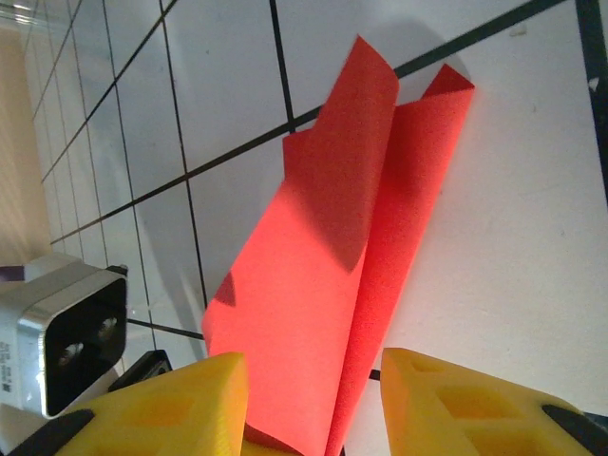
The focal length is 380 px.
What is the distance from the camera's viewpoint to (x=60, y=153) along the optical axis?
481 mm

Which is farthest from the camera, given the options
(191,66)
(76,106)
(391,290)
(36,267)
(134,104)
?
(76,106)

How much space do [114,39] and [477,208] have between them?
0.31 meters

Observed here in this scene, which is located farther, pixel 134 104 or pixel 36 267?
pixel 134 104

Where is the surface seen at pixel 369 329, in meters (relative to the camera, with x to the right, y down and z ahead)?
(0.023, 0.034, 0.130)

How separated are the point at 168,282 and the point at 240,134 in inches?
5.35

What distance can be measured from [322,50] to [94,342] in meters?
0.14

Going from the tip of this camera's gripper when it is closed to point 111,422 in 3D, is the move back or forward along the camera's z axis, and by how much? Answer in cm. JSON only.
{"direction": "back", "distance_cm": 3.2}

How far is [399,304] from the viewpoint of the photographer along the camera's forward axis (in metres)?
0.13

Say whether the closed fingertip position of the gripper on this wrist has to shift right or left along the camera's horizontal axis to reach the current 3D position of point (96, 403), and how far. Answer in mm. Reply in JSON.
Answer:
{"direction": "left", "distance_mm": 40}

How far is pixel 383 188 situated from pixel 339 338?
5.3cm

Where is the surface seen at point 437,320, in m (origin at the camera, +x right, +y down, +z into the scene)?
(0.042, 0.028, 0.116)

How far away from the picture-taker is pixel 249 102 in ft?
0.57

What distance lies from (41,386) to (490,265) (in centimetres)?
15.2

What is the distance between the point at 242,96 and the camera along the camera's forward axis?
0.582ft

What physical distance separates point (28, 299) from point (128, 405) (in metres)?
0.09

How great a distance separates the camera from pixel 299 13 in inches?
5.69

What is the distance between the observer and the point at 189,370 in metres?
0.08

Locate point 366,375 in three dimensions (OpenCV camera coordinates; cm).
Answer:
(2.3, 5.2, 13.6)

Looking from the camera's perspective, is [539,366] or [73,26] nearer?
[539,366]

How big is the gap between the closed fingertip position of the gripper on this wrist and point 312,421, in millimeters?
60

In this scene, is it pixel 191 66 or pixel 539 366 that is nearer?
pixel 539 366

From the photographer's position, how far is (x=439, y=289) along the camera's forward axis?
115mm

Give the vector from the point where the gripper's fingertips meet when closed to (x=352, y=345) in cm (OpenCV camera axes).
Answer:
(1.6, 0.6, 4.1)

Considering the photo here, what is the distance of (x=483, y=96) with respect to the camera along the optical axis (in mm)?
99

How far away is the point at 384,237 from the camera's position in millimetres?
121

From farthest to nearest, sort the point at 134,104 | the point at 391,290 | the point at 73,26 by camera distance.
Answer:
the point at 73,26 → the point at 134,104 → the point at 391,290
